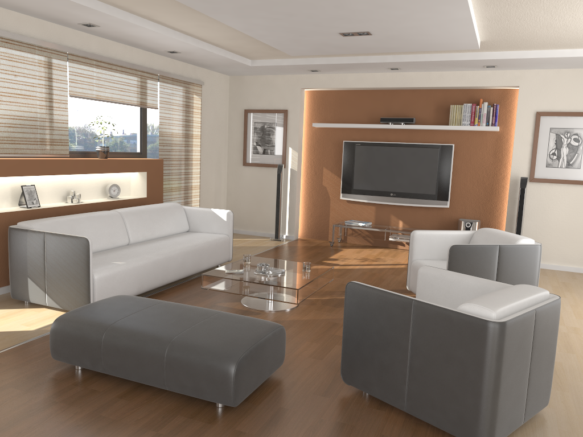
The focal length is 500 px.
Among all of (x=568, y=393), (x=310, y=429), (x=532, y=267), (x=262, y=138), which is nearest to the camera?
(x=310, y=429)

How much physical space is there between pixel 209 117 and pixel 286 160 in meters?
1.33

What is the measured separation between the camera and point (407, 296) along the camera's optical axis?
260 cm

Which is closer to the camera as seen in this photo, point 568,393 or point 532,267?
point 568,393

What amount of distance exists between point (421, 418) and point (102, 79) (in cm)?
476

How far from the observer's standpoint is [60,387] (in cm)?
286

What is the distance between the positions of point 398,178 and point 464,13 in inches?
136

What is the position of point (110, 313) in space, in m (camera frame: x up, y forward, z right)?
(-0.58, 3.10, -1.11)

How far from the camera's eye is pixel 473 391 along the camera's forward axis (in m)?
2.33

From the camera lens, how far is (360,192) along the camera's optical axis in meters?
7.54

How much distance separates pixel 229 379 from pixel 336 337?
1.41 metres

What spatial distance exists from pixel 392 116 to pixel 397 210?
53.9 inches

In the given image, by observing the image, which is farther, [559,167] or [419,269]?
[559,167]

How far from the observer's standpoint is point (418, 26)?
4.45 meters

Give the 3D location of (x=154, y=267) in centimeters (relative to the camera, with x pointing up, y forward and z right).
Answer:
(-45, 460, -125)

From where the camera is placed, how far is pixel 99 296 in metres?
4.00

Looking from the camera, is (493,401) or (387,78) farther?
(387,78)

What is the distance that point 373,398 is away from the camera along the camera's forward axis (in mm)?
2875

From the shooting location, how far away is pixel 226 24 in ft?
16.5

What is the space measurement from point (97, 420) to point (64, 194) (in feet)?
11.3

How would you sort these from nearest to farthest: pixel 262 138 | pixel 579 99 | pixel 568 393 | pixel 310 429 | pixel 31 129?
pixel 310 429 → pixel 568 393 → pixel 31 129 → pixel 579 99 → pixel 262 138

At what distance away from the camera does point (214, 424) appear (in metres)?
2.54

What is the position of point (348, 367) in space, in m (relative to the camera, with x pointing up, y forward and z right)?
(-0.86, 2.92, 0.33)
